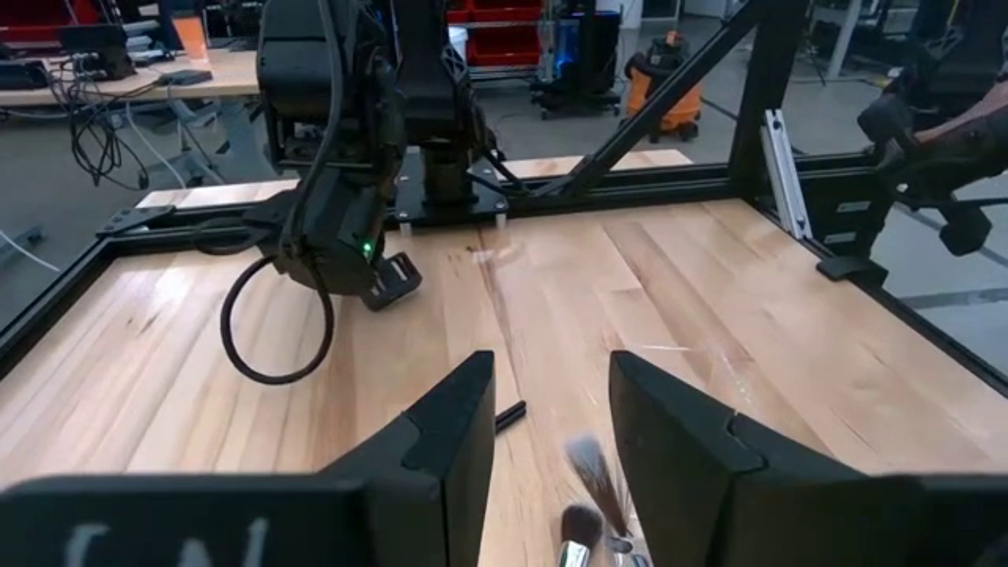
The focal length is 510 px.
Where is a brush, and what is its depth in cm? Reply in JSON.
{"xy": [578, 520], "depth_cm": 27.7}
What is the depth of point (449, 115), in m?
0.493
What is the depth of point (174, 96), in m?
1.520
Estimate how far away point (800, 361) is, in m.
0.393
